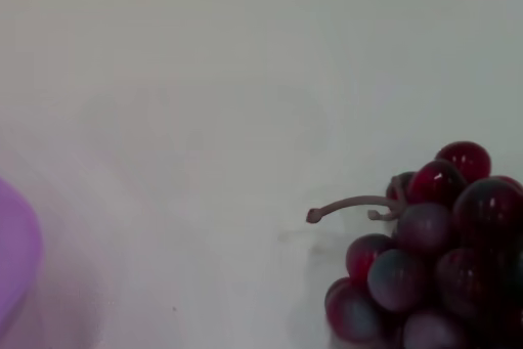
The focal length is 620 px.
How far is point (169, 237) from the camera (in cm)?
26.2
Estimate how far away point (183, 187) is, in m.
0.276
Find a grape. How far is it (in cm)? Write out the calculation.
Position in the image: (398, 276)
Edge pixels: (385, 308), (408, 254)
Size in the image = sqrt((408 - 385)**2 + (308 - 254)**2) = 59 px
Actual size ~ 1.8 cm
Distance from the camera = focal length * actual size / size in the image = 620 * 1.8 / 59 = 18.9 cm
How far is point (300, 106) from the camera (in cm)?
29.8
